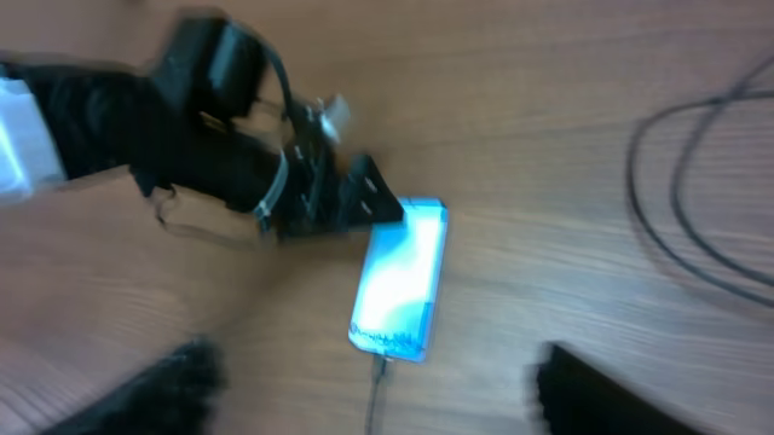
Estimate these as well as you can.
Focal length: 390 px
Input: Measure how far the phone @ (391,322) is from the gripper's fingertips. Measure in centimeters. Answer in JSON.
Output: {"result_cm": 29.3}
